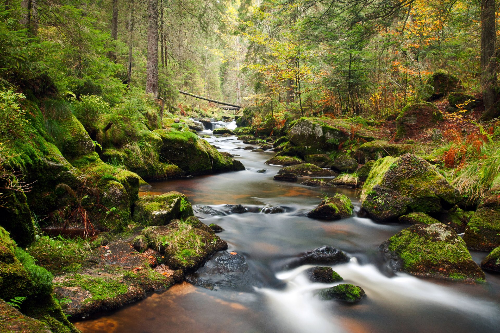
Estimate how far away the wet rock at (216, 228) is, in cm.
541.0
